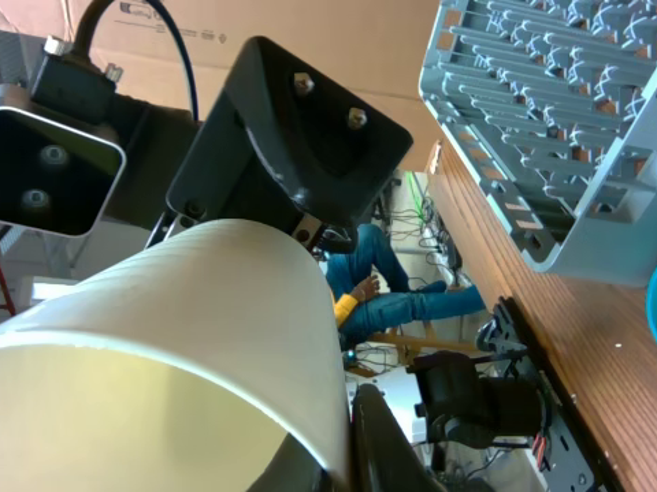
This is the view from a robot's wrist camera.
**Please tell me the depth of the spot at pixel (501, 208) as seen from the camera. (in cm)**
~44.4 centimetres

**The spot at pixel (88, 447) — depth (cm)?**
~9.9 centimetres

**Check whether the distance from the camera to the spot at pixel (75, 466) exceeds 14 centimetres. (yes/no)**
no

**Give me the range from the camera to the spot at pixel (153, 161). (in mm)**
~193 millimetres

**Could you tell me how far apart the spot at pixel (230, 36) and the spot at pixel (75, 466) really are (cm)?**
~76.0 centimetres

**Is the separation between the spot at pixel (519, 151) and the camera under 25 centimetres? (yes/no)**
no

